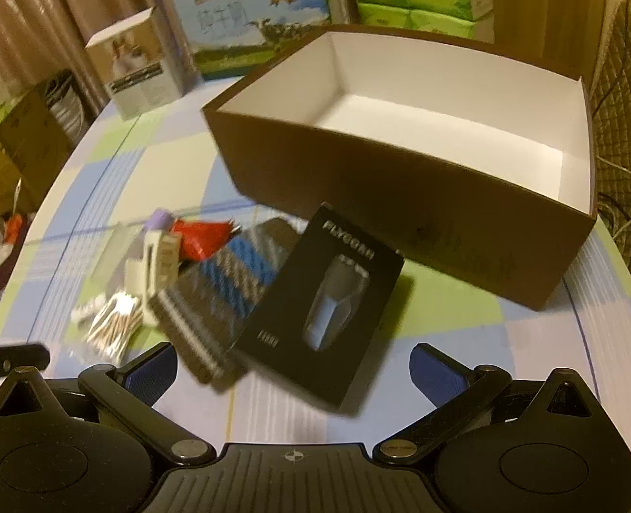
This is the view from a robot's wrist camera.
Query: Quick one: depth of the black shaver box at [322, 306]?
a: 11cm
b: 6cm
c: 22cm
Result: c: 22cm
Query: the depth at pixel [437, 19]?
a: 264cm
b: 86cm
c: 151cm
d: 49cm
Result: d: 49cm
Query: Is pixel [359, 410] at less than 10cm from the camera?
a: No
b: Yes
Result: a: No
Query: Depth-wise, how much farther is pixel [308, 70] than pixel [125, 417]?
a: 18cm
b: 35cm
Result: b: 35cm
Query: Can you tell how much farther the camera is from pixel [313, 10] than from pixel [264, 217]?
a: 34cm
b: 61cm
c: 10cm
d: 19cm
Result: c: 10cm
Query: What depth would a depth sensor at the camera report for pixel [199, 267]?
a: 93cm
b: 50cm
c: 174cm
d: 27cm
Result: d: 27cm
